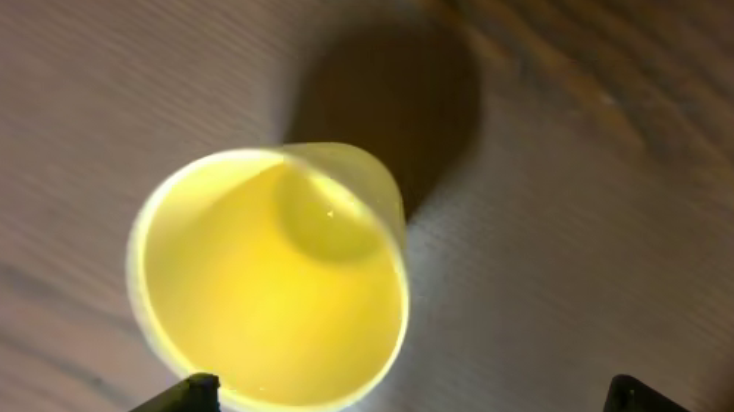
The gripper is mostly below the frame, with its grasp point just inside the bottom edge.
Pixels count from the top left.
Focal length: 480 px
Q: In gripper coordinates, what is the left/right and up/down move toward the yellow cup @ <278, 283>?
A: left 0.048m, then down 0.027m
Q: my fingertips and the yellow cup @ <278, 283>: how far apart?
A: 0.102m
